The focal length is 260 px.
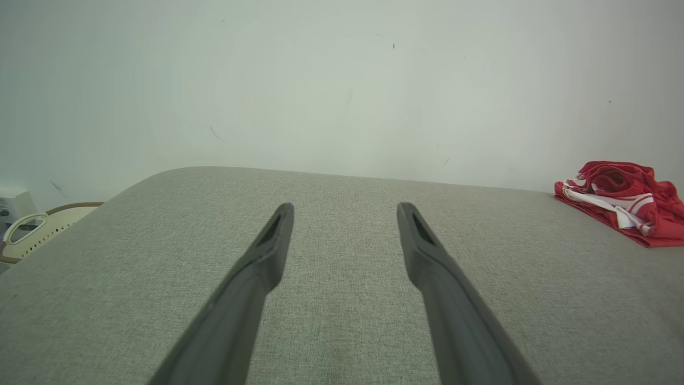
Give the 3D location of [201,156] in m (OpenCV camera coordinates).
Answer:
(-0.320, -0.069, 0.602)

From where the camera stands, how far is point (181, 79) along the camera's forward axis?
536mm

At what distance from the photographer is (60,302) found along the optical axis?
20.0 centimetres

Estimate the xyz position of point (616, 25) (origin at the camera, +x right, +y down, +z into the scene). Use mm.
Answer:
(586, -339, 501)

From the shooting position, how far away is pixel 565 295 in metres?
0.242

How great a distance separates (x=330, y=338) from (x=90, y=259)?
0.245 metres

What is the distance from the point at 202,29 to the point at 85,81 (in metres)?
0.283

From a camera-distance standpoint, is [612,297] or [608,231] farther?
[608,231]

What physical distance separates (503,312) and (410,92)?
1.518 feet

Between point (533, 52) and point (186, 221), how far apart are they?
27.99 inches

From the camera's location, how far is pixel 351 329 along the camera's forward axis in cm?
19.9

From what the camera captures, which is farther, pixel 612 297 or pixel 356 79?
pixel 356 79

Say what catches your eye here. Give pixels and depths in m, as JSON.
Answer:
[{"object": "garment", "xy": [624, 201], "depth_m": 0.370}]

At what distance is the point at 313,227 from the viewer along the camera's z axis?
30.3 cm

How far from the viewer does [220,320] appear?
60mm

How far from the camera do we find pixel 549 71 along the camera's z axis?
0.547 m

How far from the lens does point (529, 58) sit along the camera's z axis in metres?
0.536

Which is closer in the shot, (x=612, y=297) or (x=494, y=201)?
(x=612, y=297)
